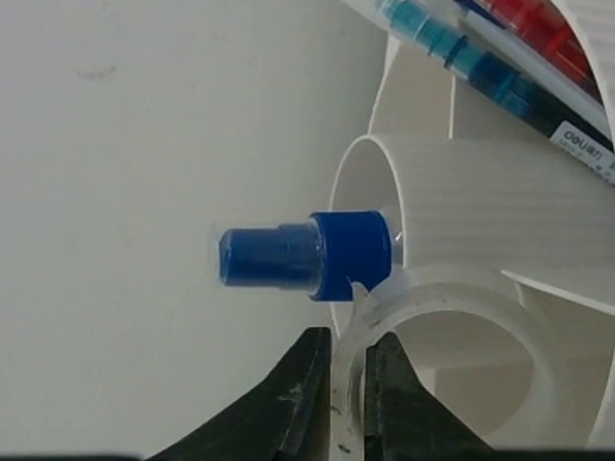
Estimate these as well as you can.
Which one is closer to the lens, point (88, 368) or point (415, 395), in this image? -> point (415, 395)
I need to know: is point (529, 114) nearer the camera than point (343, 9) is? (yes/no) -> yes
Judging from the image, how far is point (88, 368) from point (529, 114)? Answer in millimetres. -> 514
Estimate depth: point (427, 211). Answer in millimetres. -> 142
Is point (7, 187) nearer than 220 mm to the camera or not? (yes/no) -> no
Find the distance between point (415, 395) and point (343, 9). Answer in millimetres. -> 480
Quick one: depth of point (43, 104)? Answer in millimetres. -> 515
